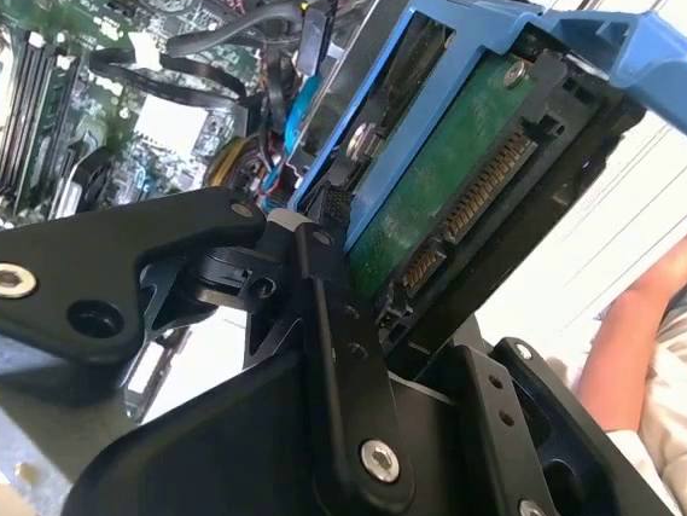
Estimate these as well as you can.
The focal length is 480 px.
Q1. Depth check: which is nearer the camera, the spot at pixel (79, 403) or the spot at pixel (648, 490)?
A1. The spot at pixel (79, 403).

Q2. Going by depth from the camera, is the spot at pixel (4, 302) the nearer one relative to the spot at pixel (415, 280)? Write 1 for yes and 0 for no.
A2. 1

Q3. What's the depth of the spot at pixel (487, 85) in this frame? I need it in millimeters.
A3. 101mm.

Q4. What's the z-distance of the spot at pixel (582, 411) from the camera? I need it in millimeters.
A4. 106mm.

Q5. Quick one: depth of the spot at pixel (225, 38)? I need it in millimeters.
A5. 174mm.

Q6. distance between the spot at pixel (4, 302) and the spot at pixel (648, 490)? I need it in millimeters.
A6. 114mm.

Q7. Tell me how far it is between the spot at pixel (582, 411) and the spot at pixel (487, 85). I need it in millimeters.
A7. 75mm.

